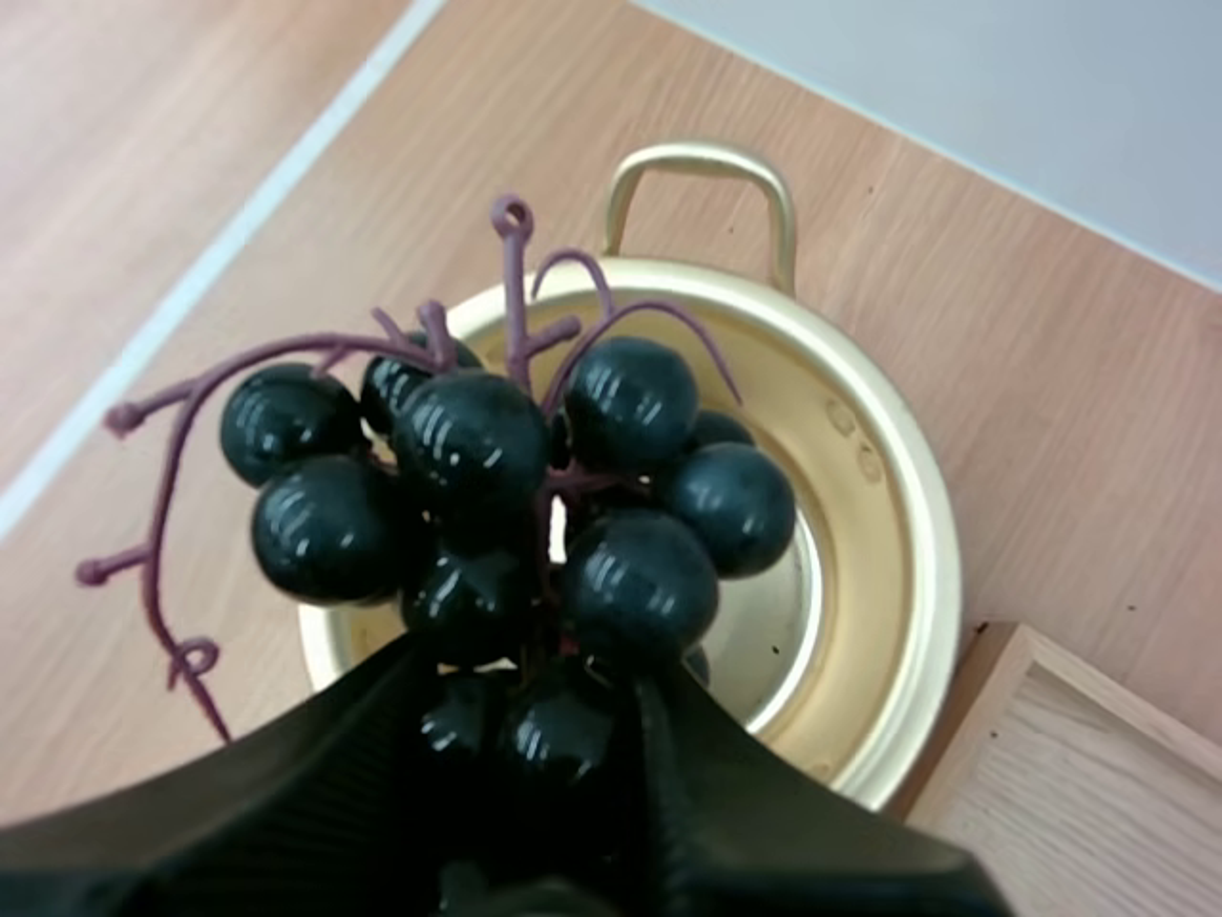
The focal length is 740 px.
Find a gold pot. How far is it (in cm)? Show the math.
Pixel: (871, 553)
Edges: (712, 144), (884, 801)
Size in the image = sqrt((884 - 712)^2 + (801 - 144)^2) = 679 px
Real size ≈ 16.4 cm
Distance from the camera = focal length * real size / size in the image = 740 * 16.4 / 679 = 17.9 cm
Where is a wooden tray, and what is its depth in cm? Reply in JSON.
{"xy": [1075, 788], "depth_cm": 22.1}
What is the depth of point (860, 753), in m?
0.169
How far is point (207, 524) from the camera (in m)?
0.274
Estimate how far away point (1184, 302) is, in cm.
26.2
